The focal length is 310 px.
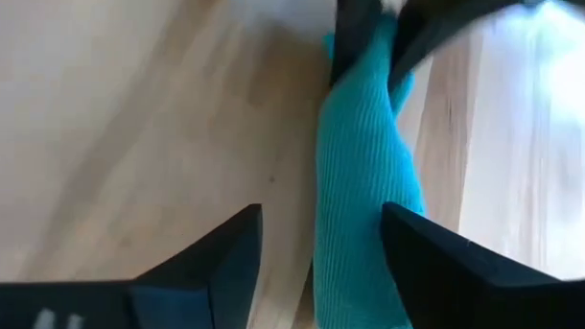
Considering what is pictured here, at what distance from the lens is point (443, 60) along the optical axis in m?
0.222

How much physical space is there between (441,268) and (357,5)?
0.107m

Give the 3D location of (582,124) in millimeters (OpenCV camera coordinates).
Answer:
(280, -39, 296)

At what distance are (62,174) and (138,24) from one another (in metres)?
0.070

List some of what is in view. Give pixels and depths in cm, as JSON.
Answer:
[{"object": "towel", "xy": [358, 210], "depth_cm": 11.4}]

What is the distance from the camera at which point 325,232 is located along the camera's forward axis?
11.8 centimetres

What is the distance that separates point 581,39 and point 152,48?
1.434 ft

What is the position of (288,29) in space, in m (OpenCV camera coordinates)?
(-0.002, -0.073, 0.168)

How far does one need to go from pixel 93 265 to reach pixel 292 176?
0.282ft

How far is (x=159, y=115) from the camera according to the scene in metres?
0.129

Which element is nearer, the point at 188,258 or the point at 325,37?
the point at 188,258

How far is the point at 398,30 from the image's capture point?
0.142 meters

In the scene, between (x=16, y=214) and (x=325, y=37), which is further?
(x=325, y=37)

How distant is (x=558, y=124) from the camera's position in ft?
0.905

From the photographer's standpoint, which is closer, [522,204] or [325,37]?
[325,37]

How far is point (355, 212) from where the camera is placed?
11.4 centimetres

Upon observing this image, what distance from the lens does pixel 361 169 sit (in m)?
0.118

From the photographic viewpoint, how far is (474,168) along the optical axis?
0.689 ft
